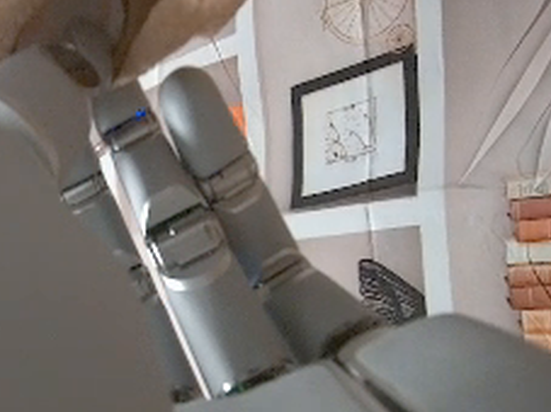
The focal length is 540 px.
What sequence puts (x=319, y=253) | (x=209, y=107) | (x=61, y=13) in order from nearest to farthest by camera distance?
(x=61, y=13), (x=209, y=107), (x=319, y=253)

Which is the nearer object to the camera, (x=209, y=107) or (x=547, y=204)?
(x=209, y=107)

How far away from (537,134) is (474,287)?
0.339ft

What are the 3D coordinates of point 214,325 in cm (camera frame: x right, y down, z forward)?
(-1.2, 2.3, 11.2)

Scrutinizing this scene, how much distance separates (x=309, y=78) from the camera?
51.9cm

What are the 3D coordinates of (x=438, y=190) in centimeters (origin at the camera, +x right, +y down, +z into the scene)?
(11.1, -0.8, 47.4)

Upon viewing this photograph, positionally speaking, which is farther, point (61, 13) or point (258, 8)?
point (258, 8)

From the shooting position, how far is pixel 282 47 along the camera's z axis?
1.713 feet

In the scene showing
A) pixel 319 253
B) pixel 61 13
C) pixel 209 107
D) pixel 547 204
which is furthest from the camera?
pixel 319 253

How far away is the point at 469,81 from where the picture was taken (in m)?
0.48

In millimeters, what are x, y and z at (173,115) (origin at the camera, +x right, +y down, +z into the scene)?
(-24, -20, 130)

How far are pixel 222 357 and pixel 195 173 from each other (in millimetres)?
41

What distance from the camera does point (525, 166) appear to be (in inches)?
18.04

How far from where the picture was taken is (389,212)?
0.48 m

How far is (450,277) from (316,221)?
104 mm

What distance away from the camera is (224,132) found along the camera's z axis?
0.431ft

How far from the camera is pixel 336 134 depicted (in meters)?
0.51

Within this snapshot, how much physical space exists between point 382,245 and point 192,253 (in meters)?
0.38

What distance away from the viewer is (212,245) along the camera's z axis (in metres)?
0.12

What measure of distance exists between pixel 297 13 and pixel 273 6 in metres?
0.02

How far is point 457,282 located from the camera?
1.534 ft

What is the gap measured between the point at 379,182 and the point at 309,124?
76mm
